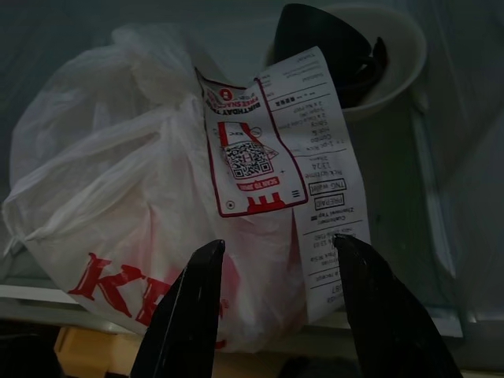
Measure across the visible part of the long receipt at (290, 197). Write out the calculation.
True size ~ 17.1 cm
Edges: (260, 73), (319, 317)
Apparent size = sqrt((319 - 260)**2 + (317 - 73)**2) = 251 px
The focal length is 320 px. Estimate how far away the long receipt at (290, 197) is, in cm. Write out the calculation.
Depth = focal length * true size / apparent size = 320 * 17.1 / 251 = 21.8 cm
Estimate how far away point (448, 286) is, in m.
0.24
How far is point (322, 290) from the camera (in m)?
0.20
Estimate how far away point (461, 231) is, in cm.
23.7
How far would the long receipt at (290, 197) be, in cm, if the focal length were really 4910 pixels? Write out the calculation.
Depth = focal length * true size / apparent size = 4910 * 17.1 / 251 = 334.5 cm
